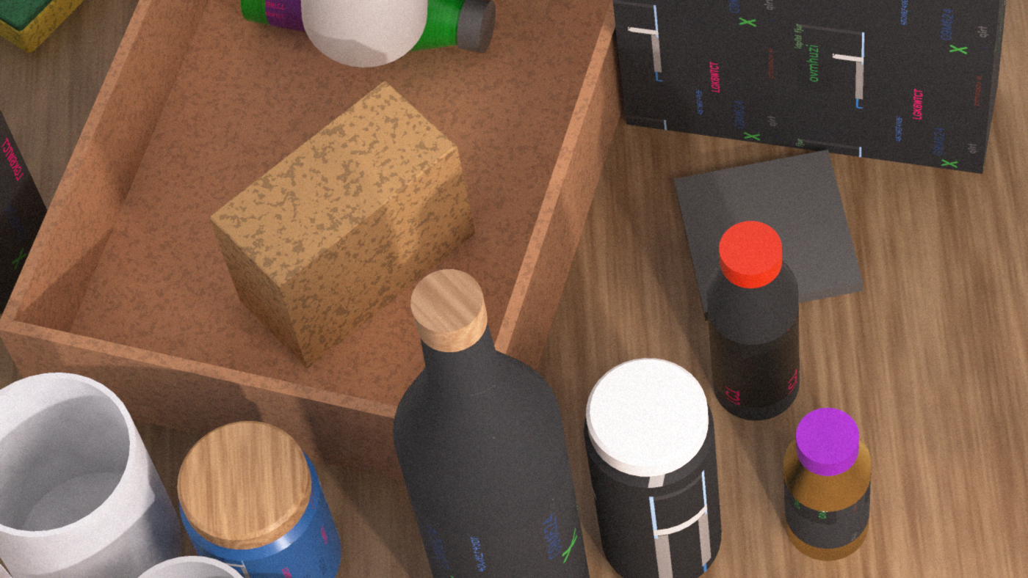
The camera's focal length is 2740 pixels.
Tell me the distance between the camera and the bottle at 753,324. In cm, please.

134cm

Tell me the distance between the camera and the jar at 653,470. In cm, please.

126cm

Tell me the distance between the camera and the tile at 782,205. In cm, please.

148cm

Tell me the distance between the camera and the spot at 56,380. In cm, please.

135cm

